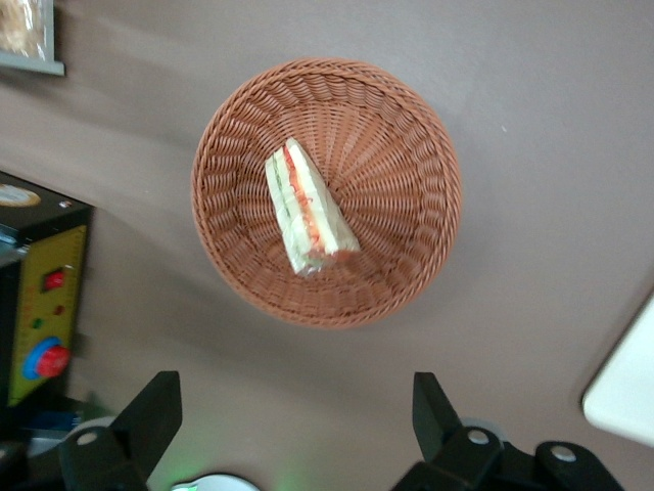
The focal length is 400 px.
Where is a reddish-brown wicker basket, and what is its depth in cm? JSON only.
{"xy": [409, 164], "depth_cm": 44.4}
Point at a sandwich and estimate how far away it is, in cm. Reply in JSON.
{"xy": [307, 209], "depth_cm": 38.9}
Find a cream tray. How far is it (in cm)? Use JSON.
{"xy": [623, 394], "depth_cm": 50.9}
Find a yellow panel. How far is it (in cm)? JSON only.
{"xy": [41, 307], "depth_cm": 47.9}
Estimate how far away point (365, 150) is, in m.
0.438
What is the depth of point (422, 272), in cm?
43.5
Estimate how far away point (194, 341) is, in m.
0.563
